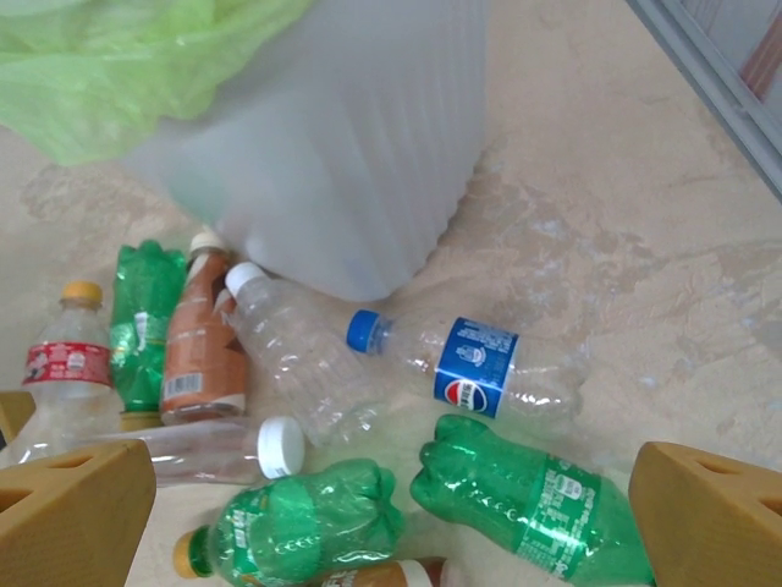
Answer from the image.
Question: If the brown bottle @ (204, 376) slid sideways at a constant speed, which way, left or right, would get it out of the photo later?
Answer: right

Question: From the camera's view, is the claim 'the brown bottle @ (204, 376) is not left of the green bottle @ (557, 514)' mistaken?
Answer: yes

Question: Going from the top of the image toward the bottom, which do you get to later: the blue-capped bottle @ (504, 376) or the green bottle @ (557, 514)?
Answer: the green bottle

Question: Would it be false to say the white cap @ (281, 437) is to the left of the green bottle @ (557, 514) from the camera's view?
Answer: no

Question: Suppose the white cap @ (281, 437) and the blue-capped bottle @ (504, 376) trade spots. Would the white cap @ (281, 437) then be the one farther left in the image?
Answer: no

